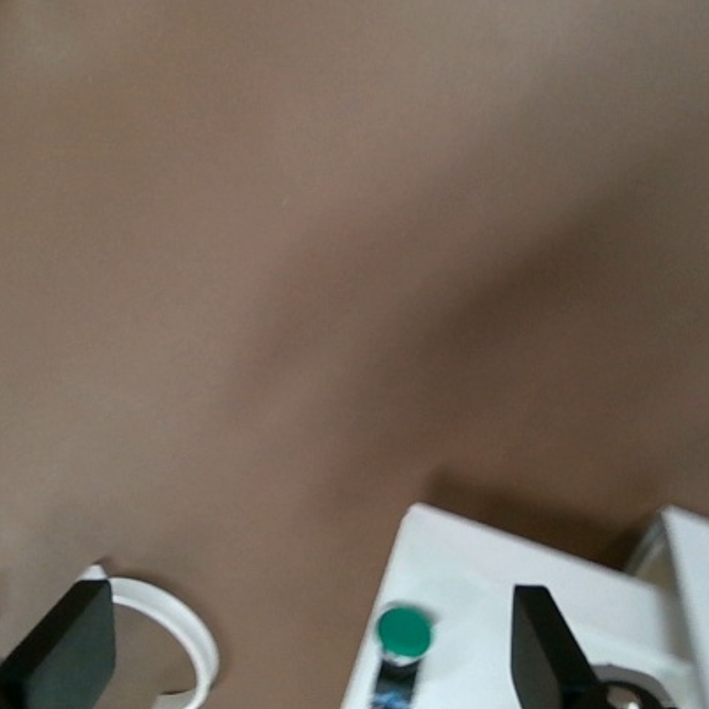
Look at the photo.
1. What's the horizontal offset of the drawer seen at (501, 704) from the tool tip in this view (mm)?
122 millimeters to the right
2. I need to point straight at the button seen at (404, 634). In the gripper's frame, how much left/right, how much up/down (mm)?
41 millimeters to the right, then 161 millimeters down
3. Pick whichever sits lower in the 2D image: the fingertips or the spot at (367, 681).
the spot at (367, 681)
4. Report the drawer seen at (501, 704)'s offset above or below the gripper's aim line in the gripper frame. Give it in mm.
256 millimeters down
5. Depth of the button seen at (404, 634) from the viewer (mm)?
456 millimeters
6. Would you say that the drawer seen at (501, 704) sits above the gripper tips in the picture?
no
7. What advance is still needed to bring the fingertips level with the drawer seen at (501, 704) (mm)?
339 millimeters
